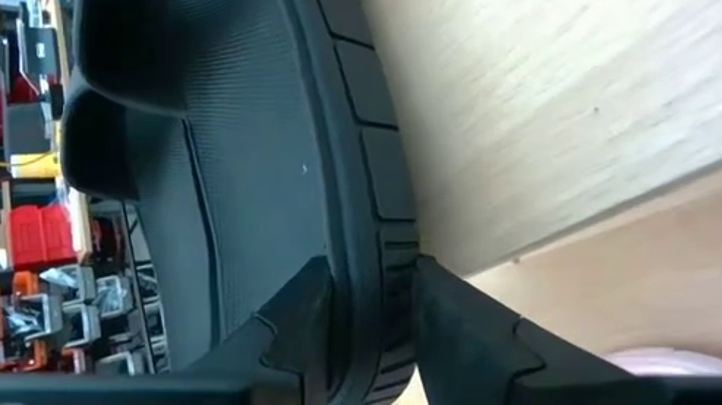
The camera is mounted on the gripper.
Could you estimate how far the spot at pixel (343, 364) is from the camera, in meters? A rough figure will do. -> around 0.10 meters
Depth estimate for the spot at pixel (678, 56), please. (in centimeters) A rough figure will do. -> around 8 centimeters
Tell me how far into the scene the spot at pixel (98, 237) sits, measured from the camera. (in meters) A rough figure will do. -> around 1.94 meters
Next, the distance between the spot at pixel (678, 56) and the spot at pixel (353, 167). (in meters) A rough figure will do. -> around 0.06 meters
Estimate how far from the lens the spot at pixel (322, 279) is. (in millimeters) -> around 91 millimeters
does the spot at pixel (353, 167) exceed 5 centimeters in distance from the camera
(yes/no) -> yes
